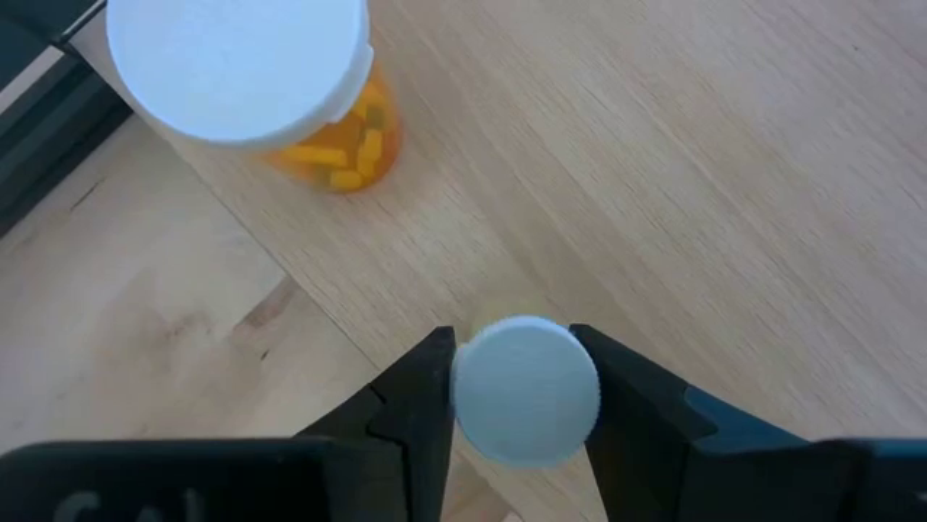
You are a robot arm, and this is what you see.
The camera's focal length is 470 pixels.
> Pick the larger orange bottle at x=312, y=102 as your reference: is the small yellowish white-capped bottle at x=525, y=392 to the left or to the right in the frame?
A. right
B. left
A
> As the frame is displayed, does the larger orange bottle at x=312, y=102 sit down or up from the small yellowish white-capped bottle at x=525, y=392?
A. down
B. up
B
> Is the small yellowish white-capped bottle at x=525, y=392 narrow enough for gripper fingers that max out at 0.04 m?
A. Yes
B. No
A
